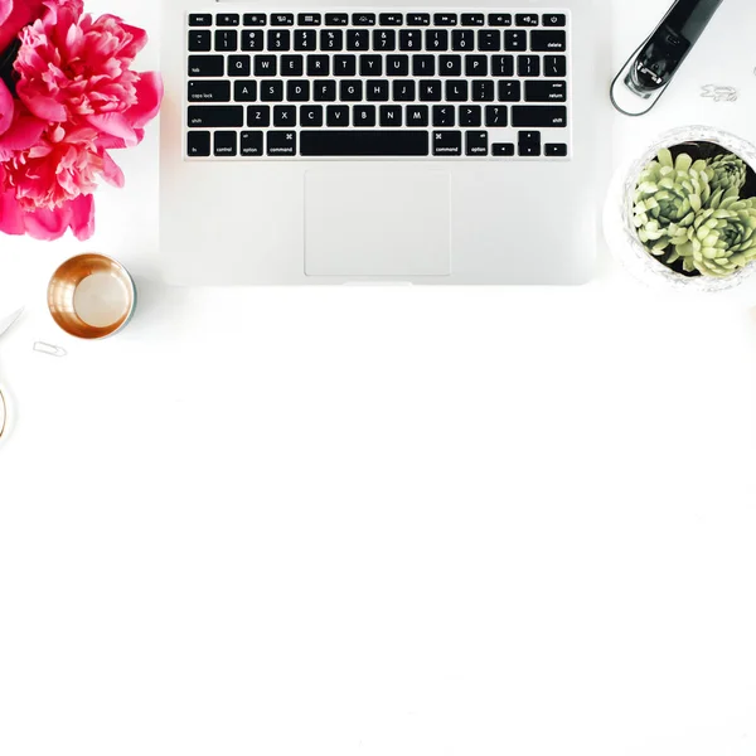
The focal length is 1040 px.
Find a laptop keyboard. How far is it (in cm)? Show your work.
Pixel: (378, 85)
Endpoints: (189, 85), (567, 85)
Span in pixels = 567 − 189 = 378 px
Actual span ≈ 27.0 cm
Depth = focal length × actual span / span in pixels = 1040 × 27.0 / 378 = 74.3 cm
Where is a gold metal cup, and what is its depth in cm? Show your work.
Pixel: (68, 294)
Endpoints: (59, 325), (116, 262)
Span in pixels = √((116 − 59)² + (325 − 262)²) = 85 px
Actual span ≈ 6.3 cm
Depth = focal length × actual span / span in pixels = 1040 × 6.3 / 85 = 77.1 cm
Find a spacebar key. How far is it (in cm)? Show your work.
Pixel: (363, 144)
Endpoints: (300, 144), (427, 144)
Span in pixels = 427 − 300 = 127 px
Actual span ≈ 9.1 cm
Depth = focal length × actual span / span in pixels = 1040 × 9.1 / 127 = 74.5 cm
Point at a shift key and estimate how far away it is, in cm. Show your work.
Pixel: (216, 116)
Endpoints: (188, 117), (243, 116)
Span in pixels = √((243 − 188)² + (117 − 116)²) = 55 px
Actual span ≈ 4.0 cm
Depth = focal length × actual span / span in pixels = 1040 × 4.0 / 55 = 75.6 cm
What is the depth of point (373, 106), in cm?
73.9
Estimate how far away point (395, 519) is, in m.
0.78
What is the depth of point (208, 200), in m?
0.74
